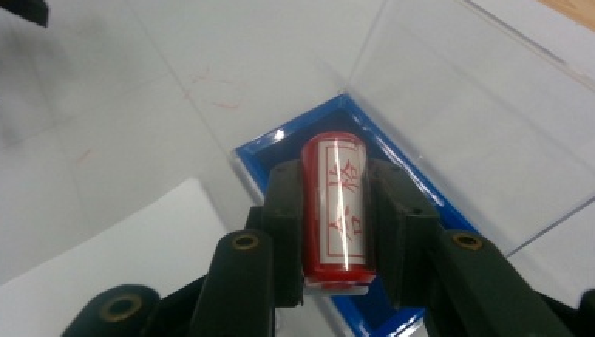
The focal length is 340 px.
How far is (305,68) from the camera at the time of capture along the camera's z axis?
0.857 feet

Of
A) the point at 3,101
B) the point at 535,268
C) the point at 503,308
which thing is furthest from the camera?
the point at 3,101

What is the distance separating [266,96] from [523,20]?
22.8 cm

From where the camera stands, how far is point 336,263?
82 millimetres

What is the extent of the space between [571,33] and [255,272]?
1.105ft

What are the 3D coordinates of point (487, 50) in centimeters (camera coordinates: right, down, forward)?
(15.1, -9.4, 26.2)

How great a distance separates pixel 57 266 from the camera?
7.54 inches

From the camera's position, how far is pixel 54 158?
0.231 meters

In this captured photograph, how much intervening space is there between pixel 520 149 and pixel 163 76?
0.263 metres

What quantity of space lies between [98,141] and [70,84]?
6.8 cm

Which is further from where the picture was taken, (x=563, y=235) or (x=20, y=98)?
(x=20, y=98)

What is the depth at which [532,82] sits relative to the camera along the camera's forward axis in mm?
243

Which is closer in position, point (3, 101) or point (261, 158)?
point (261, 158)

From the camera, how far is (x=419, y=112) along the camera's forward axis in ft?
0.766

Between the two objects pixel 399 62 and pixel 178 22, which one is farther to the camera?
pixel 178 22

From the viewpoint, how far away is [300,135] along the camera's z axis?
0.689 feet

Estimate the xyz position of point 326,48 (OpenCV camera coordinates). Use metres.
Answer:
(0.024, -0.097, 0.271)

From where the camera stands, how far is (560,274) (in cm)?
17.4

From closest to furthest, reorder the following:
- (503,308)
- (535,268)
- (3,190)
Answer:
(503,308) < (535,268) < (3,190)

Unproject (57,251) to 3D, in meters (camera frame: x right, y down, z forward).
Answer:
(-0.140, 0.048, 0.198)

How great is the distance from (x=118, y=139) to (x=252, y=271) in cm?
21.5

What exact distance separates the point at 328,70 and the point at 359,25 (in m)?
0.059

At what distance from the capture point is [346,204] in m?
0.089
